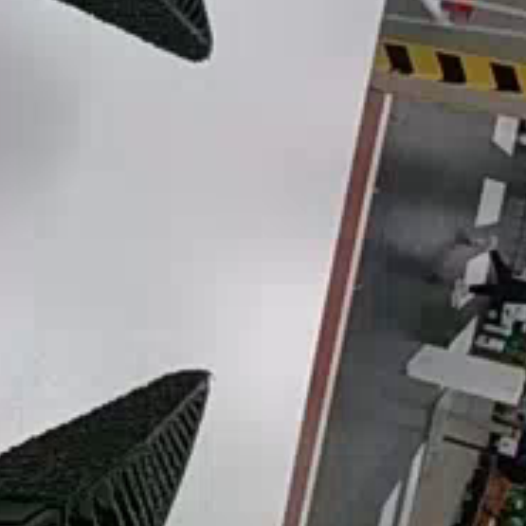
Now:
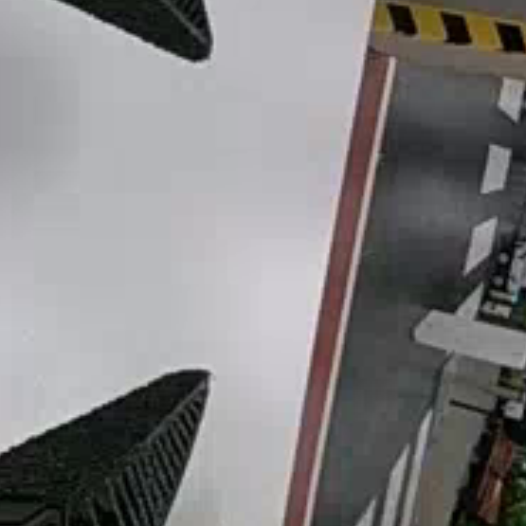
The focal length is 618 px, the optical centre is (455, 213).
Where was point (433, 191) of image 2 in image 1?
[427, 225]
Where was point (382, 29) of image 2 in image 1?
[379, 68]
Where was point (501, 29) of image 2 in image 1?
[496, 69]
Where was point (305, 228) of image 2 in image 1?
[303, 276]
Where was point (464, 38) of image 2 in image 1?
[459, 77]
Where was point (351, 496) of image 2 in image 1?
out of view
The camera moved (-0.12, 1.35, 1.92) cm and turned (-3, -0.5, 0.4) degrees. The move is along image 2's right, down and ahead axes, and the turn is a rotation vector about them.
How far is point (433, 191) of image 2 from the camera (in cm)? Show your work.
Match in image 1: (427, 225)
Lens distortion: small
Corrected for the turn = (427, 225) rotated by (3, 0.5, -0.4) degrees = (432, 193)
Disparity in y = 193 − 191 = 2 px, too small to triangulate
Estimated depth ≈ 459.1 cm
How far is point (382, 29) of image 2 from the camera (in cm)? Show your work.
Match in image 1: (379, 68)
Lens distortion: small
Corrected for the turn = (379, 68) rotated by (3, 0.5, -0.4) degrees = (382, 34)
Disparity in y = 34 − 29 = 5 px, too small to triangulate
Estimated depth ≈ 211.2 cm
